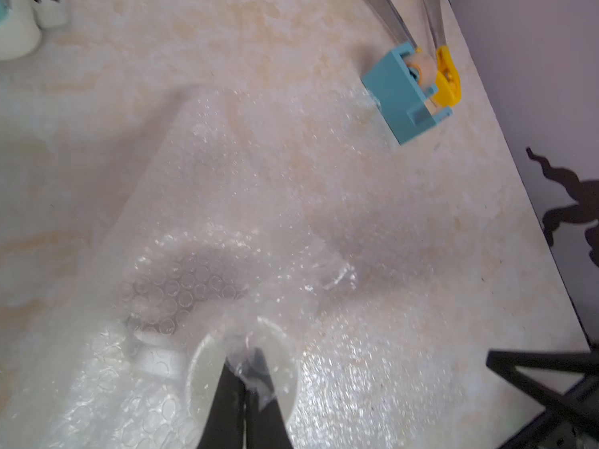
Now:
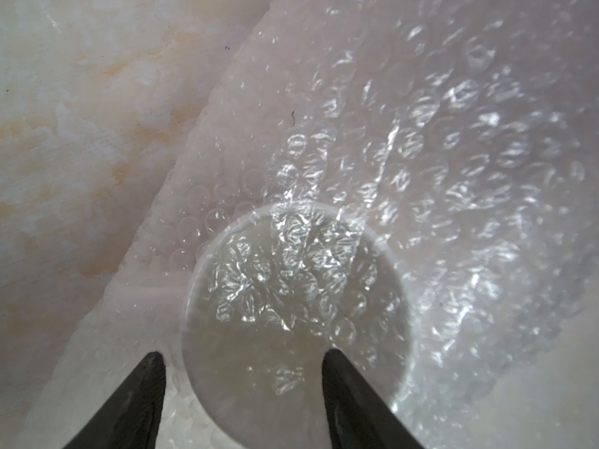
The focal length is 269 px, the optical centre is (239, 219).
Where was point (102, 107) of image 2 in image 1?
[137, 235]
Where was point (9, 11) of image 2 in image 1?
[71, 149]
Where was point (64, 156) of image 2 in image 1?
[103, 269]
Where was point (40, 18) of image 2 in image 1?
[96, 159]
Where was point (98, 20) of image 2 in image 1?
[141, 170]
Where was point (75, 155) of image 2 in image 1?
[112, 269]
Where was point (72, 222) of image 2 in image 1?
[103, 322]
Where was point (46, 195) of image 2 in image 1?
[85, 299]
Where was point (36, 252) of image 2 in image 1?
[70, 345]
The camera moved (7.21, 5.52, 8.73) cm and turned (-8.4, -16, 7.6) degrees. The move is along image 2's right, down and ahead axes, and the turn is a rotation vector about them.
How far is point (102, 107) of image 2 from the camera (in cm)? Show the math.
Same point in image 1: (137, 235)
Lens distortion: small, but non-square pixels can throw off triangulation
Depth ≈ 18.5 cm
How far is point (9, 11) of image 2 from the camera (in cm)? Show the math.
Same point in image 1: (71, 149)
Lens distortion: small, but non-square pixels can throw off triangulation
Depth ≈ 19.3 cm
